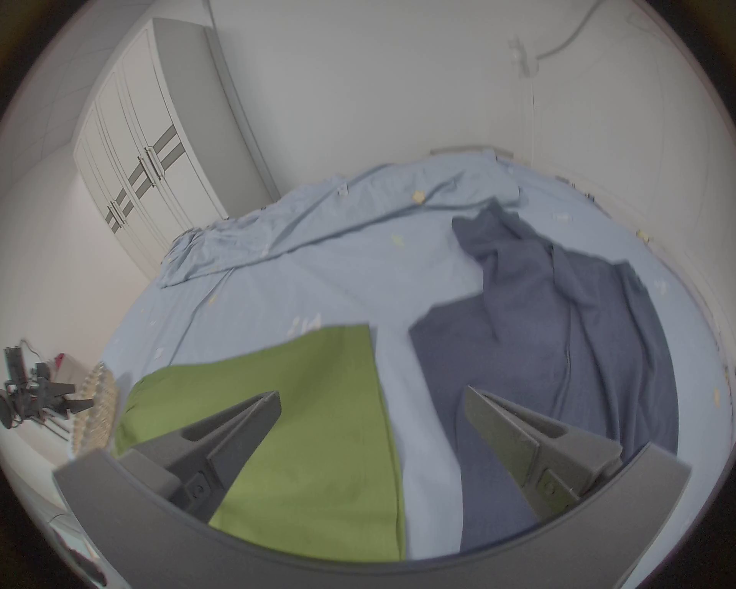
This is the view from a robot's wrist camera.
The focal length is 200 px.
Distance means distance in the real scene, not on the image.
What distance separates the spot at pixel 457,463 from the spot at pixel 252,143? 1744 mm
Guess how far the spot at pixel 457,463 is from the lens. 119 mm
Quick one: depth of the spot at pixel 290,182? 1292 mm
